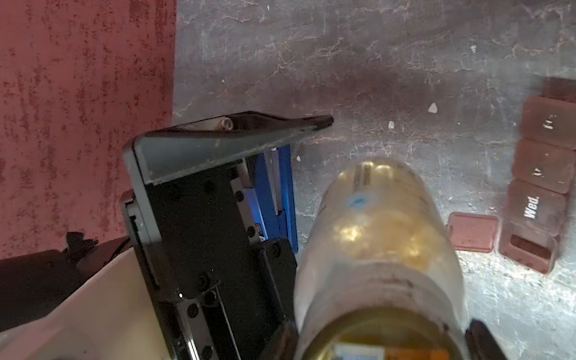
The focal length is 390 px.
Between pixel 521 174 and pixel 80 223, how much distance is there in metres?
0.709

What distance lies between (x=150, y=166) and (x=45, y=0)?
0.581 m

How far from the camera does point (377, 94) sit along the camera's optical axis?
36.4 cm

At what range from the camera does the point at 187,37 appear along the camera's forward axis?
65.2cm

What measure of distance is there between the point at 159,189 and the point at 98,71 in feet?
1.912

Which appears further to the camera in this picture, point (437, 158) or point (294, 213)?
point (294, 213)

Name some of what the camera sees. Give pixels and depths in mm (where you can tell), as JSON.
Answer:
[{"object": "pill box", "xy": [545, 175], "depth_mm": 232}, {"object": "bottle", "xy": [380, 246]}]

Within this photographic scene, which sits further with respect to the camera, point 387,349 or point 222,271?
point 222,271

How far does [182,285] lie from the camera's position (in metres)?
0.195

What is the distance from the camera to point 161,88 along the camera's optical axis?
76.0 centimetres

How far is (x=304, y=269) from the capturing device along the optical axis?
117 mm

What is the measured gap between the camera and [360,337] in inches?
3.17

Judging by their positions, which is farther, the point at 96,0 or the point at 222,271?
the point at 96,0

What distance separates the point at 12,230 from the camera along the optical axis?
0.697 meters

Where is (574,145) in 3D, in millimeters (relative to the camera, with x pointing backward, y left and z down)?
(-215, -184, -19)

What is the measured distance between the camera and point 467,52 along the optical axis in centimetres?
28.5

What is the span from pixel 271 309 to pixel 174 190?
79mm

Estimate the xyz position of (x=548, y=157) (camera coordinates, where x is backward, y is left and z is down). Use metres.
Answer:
(-0.228, -0.174, -0.013)
